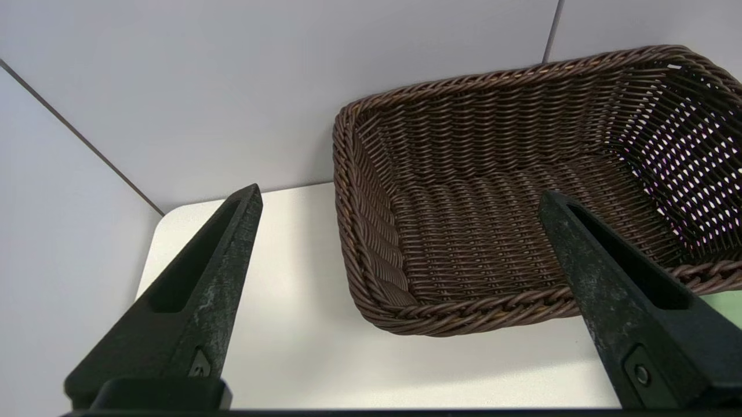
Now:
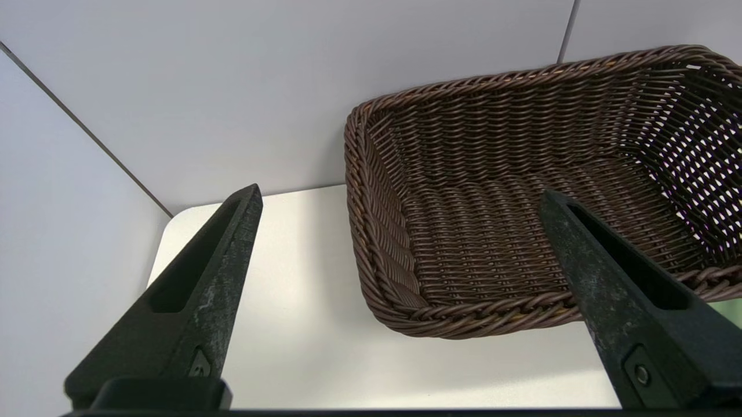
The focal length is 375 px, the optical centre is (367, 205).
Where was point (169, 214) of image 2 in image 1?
[160, 212]
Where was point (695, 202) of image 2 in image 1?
[675, 199]
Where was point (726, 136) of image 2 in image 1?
[704, 135]
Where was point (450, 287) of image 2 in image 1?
[438, 284]
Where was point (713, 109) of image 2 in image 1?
[692, 108]
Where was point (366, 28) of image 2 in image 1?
[353, 28]
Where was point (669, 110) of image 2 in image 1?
[651, 108]
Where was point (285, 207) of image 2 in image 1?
[276, 204]
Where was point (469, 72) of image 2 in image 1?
[455, 72]
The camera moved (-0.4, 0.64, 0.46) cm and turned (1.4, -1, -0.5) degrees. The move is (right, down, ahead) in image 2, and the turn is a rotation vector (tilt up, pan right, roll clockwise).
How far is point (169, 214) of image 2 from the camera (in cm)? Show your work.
In image 1: (160, 212)
Lens distortion: small
With the camera's turn undone = (160, 212) rotated by (-1.4, 1, 0.5) degrees = (168, 219)
Shift in y = 219 - 214 = 5 px, too small to triangulate
Estimated depth ~ 43.0 cm
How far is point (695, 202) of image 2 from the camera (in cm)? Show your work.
In image 1: (675, 199)
Lens distortion: small
With the camera's turn undone = (675, 199) rotated by (-1.4, 1, 0.5) degrees = (686, 211)
Shift in x = 686 - 695 = -9 px, too small to triangulate
Estimated depth ~ 30.3 cm
